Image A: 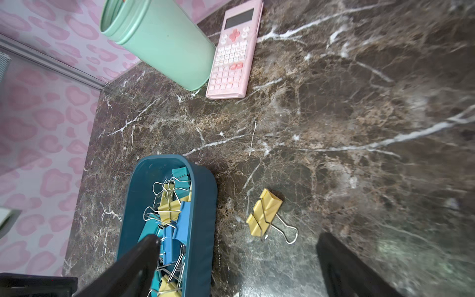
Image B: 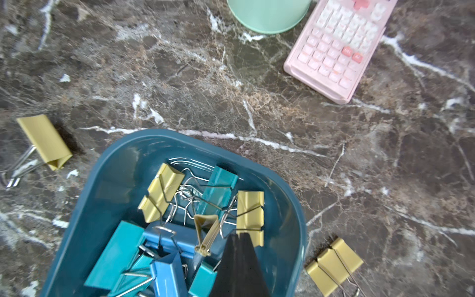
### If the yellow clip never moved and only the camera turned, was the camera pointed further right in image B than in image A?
yes

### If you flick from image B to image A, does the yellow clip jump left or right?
right

